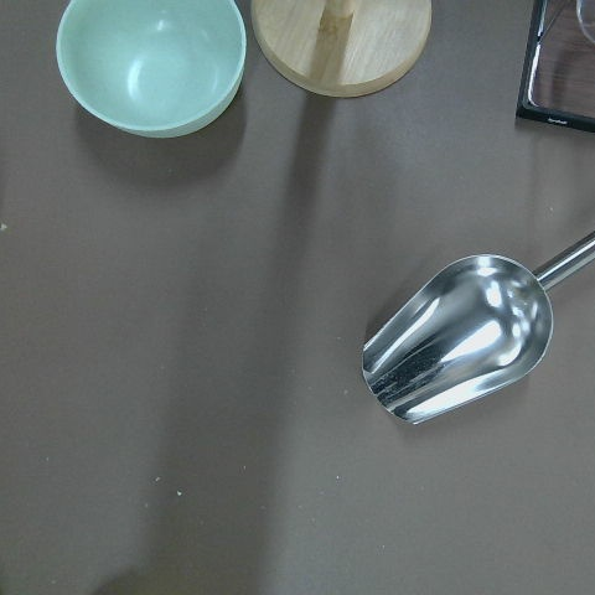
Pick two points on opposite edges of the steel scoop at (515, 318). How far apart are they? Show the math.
Physical span ≈ 8.6 cm
Edges: (487, 255), (537, 364)
Span in pixels = √((537 - 487)² + (364 - 255)²) = 120 px
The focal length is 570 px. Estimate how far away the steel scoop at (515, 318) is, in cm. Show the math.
Distance = focal length · physical span / span in pixels = 570 · 8.6 / 120 = 40.9 cm
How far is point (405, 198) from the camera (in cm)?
46.4
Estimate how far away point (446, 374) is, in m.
0.423
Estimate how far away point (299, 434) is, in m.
0.434
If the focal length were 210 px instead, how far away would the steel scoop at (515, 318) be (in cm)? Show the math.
Distance = focal length · physical span / span in pixels = 210 · 8.6 / 120 = 15.1 cm
